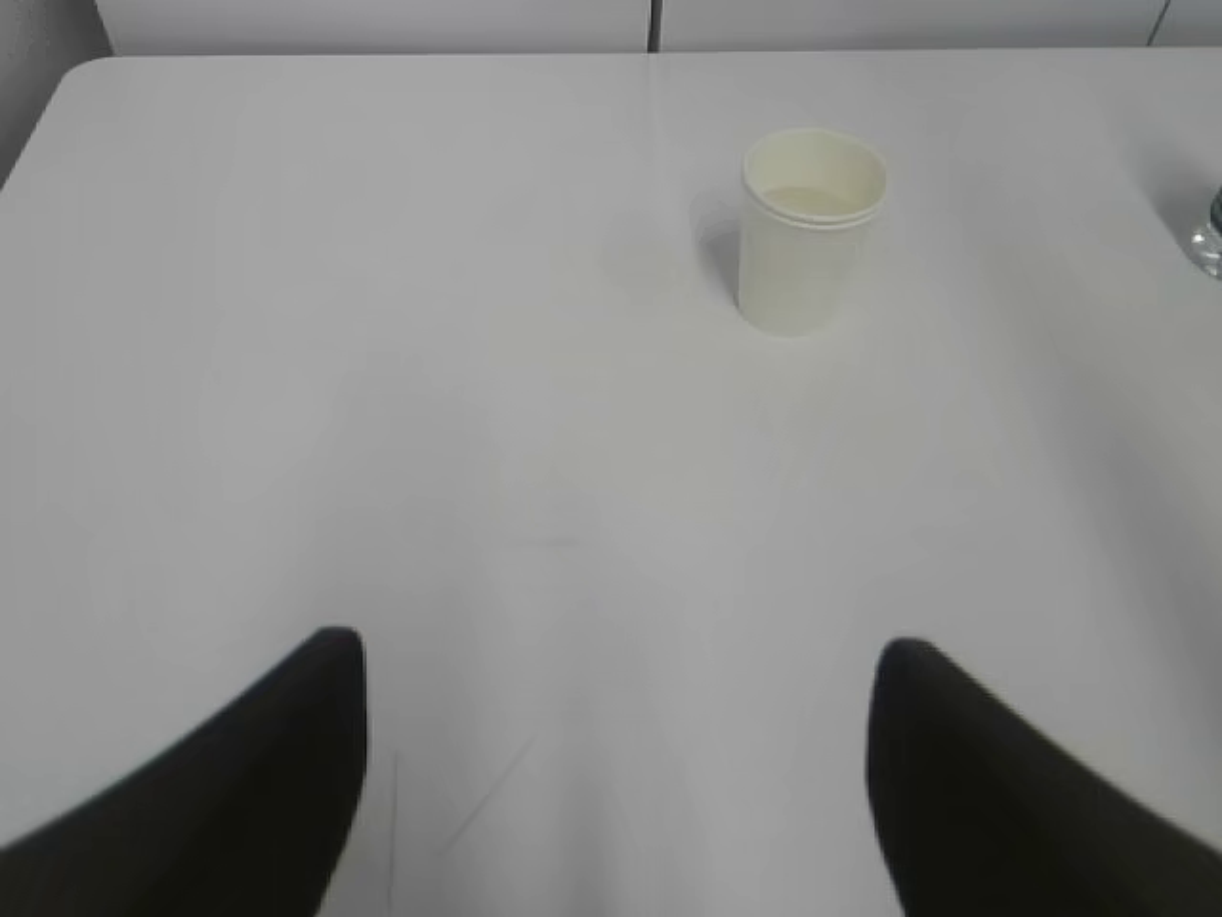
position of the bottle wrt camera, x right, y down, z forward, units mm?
(348, -109, 553)

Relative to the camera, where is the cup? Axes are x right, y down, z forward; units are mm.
(105, -125, 481)

